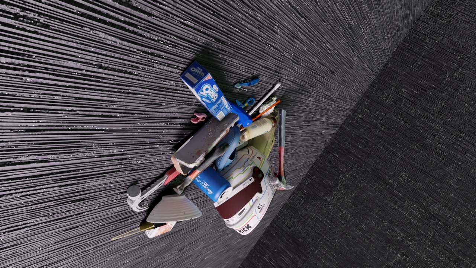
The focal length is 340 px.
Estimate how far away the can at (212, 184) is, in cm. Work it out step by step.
Opposite edges: (200, 172), (227, 197)
Real size ≈ 12.0 cm
Size in pixels = √((227 - 200)² + (197 - 172)²) = 37 px
Distance = focal length · real size / size in pixels = 340 · 12.0 / 37 = 110.3 cm
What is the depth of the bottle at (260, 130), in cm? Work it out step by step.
Opposite edges: (239, 137), (276, 121)
Real size ≈ 15.0 cm
Size in pixels = √((276 - 239)² + (137 - 121)²) = 40 px
Distance = focal length · real size / size in pixels = 340 · 15.0 / 40 = 127.5 cm
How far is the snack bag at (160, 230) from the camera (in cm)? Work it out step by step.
Opposite edges: (145, 233), (176, 222)
Real size ≈ 11.6 cm
Size in pixels = √((176 - 145)² + (233 - 222)²) = 33 px
Distance = focal length · real size / size in pixels = 340 · 11.6 / 33 = 119.5 cm
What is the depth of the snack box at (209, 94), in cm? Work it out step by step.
Opposite edges: (188, 67), (227, 114)
Real size ≈ 16.0 cm
Size in pixels = √((227 - 188)² + (114 - 67)²) = 61 px
Distance = focal length · real size / size in pixels = 340 · 16.0 / 61 = 89.2 cm
